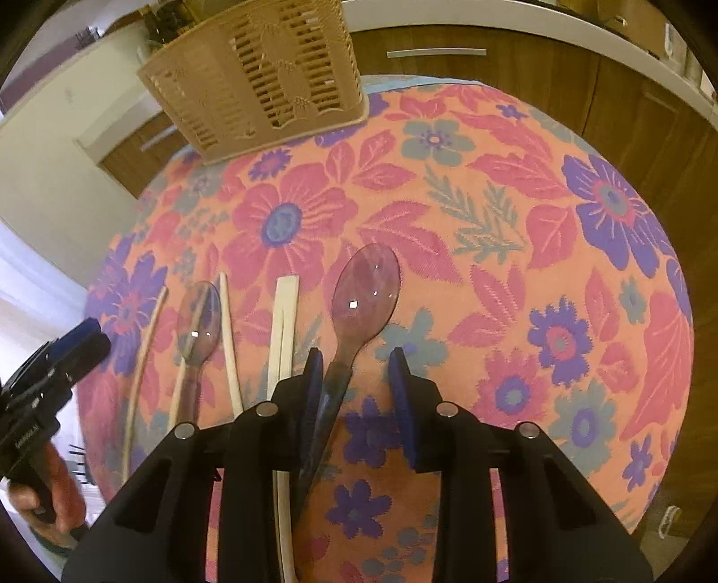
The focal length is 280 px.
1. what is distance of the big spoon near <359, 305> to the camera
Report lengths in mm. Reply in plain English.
141 mm.
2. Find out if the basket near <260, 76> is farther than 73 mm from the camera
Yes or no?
Yes.
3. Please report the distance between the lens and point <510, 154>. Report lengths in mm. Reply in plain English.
Approximately 168 mm.
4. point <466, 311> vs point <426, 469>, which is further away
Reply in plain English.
Point <466, 311>.
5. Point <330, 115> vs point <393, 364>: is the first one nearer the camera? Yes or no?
No.
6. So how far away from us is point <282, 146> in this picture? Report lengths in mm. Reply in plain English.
I'd estimate 224 mm.
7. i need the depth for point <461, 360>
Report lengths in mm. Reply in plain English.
Looks like 122 mm.
